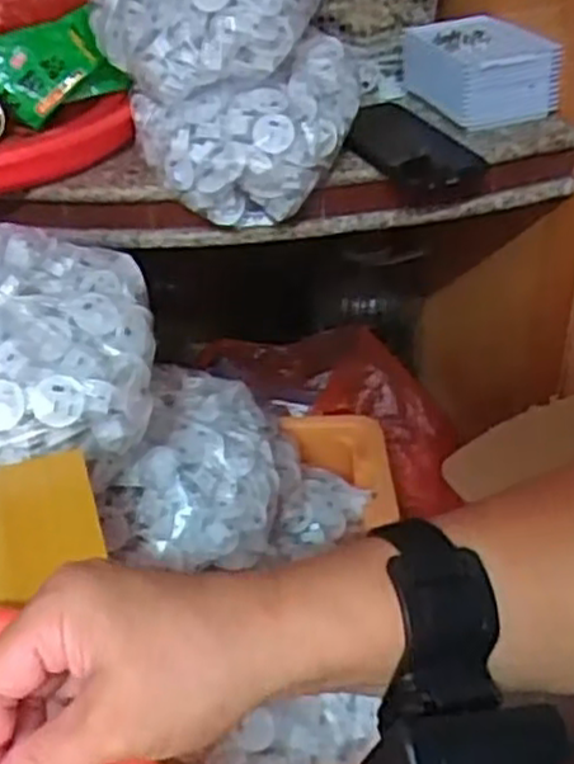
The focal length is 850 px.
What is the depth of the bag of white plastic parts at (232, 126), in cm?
70.3
